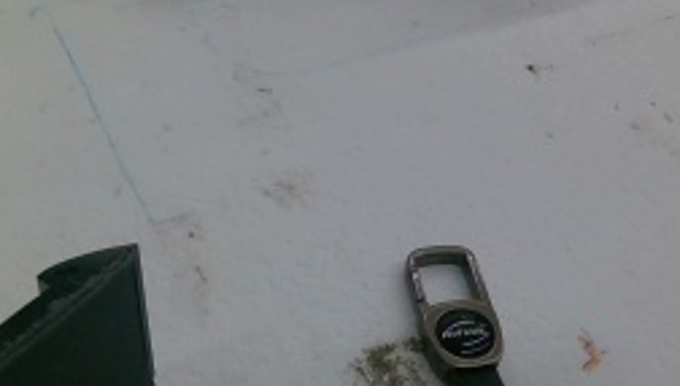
Along the viewing direction, how far away is the point at (565, 284)? A rough figure will do. Answer in a sentence.
=> The z-distance from the camera to the point at (565, 284) is 7 inches.
distance from camera to the point at (538, 93)? A rough figure will do. Answer in a sentence.
=> From the viewpoint of this photo, the point at (538, 93) is 10 inches away.
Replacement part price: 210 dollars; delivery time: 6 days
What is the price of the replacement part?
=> The replacement part costs 210 dollars.
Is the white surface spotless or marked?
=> Marked with dirt
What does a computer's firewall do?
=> A firewall monitors network traffic and blocks connections that its rules don't allow.
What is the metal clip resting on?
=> The metal clip is resting on a whitish surface.
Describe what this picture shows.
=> A metal clip with a round black emblem lies on a dirty white surface, with a dark gripper part at the lower left and a thin blue line drawn nearby.
Work out how far the point at (538, 93) is from the metal clip near (441, 271). A rough figure will do. Answer in a sentence.
=> Measured in 3D, the distance from the point at (538, 93) to the metal clip near (441, 271) is 4 inches.
How far from the camera would you say the metal clip near (441, 271) is? A rough figure will do. Answer in a sentence.
=> In this image, the depth of the metal clip near (441, 271) is roughly 7 inches.
